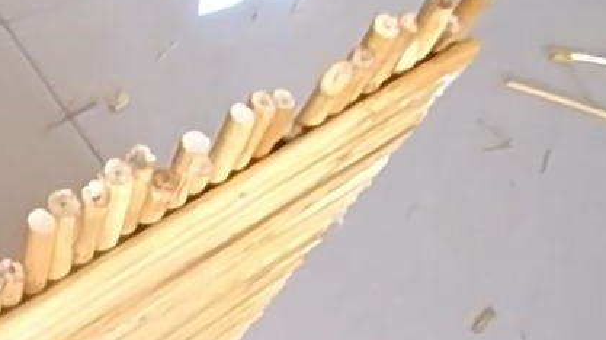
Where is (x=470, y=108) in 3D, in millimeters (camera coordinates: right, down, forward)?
(179, -66, 1048)

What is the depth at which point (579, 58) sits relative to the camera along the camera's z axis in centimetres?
113.8

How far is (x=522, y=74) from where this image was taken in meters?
1.102

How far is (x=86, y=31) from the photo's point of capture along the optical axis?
42.04 inches

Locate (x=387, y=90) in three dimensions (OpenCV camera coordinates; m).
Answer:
(0.033, -0.031, 0.380)

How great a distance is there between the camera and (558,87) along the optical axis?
1.106 metres

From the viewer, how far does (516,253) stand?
0.934 metres

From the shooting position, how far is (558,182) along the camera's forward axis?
1015 millimetres

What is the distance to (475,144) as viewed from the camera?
1.024m

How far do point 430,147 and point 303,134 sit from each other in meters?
0.643

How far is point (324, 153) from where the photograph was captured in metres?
0.375

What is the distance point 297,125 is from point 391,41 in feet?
0.157

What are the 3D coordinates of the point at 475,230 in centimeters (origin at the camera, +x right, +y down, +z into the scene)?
(16.8, 6.1, 94.0)

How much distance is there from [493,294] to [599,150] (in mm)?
259

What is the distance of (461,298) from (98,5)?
548 millimetres

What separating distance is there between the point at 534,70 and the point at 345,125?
0.783 m

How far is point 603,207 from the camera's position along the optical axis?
1.002 m

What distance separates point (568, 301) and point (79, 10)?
632 mm
